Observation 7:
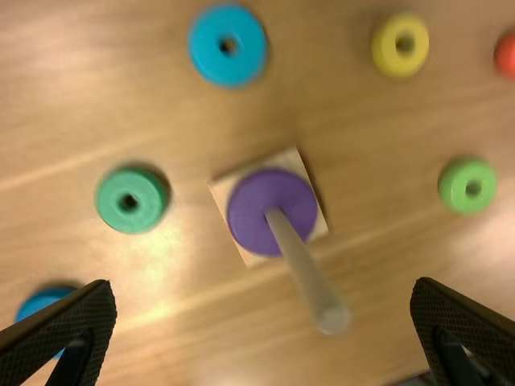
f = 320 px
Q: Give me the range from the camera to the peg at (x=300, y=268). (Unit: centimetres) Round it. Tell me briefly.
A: Estimated at 15 centimeters.
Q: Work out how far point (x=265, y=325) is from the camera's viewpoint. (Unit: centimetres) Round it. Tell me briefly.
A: Roughly 33 centimeters.
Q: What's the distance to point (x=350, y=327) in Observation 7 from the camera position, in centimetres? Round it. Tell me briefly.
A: Maybe 34 centimeters.
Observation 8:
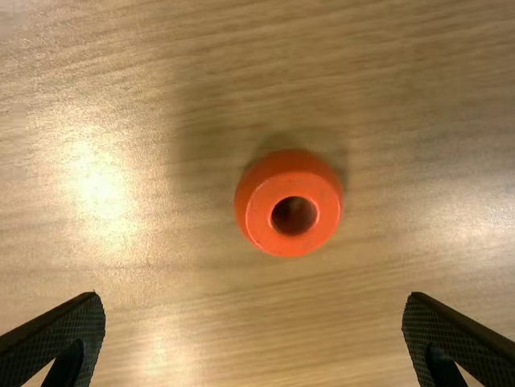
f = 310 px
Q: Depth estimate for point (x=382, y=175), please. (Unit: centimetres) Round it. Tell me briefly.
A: About 14 centimeters from the camera.
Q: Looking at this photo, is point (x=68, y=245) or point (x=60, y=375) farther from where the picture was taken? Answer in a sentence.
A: Point (x=68, y=245) is more distant.
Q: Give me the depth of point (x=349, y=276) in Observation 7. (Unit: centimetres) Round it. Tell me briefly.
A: Looks like 33 centimeters.
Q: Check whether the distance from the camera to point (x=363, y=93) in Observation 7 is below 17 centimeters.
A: No.
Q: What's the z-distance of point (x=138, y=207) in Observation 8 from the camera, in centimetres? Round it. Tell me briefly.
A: Roughly 13 centimeters.
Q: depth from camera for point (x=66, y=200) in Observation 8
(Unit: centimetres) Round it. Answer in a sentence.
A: The depth is 13 centimeters.
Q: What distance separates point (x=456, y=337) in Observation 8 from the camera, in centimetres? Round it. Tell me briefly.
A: Somewhere near 7 centimeters.
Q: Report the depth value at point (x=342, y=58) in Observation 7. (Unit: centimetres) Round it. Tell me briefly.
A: 28 centimeters or so.
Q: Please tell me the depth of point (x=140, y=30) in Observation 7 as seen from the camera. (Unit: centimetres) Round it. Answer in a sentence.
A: Its depth is about 26 centimeters.
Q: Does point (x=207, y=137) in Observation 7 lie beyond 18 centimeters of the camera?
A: Yes.
